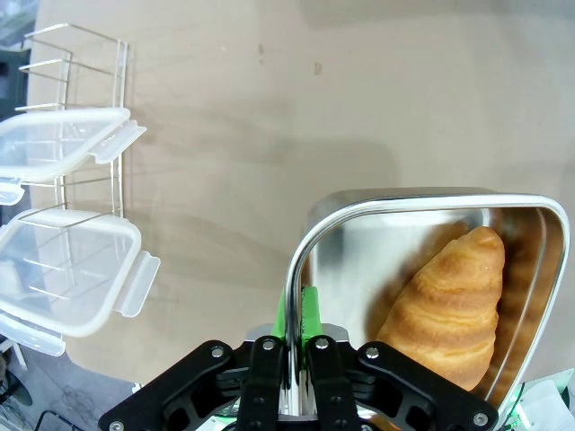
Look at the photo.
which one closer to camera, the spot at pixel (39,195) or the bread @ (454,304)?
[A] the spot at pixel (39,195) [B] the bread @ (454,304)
[B] the bread @ (454,304)
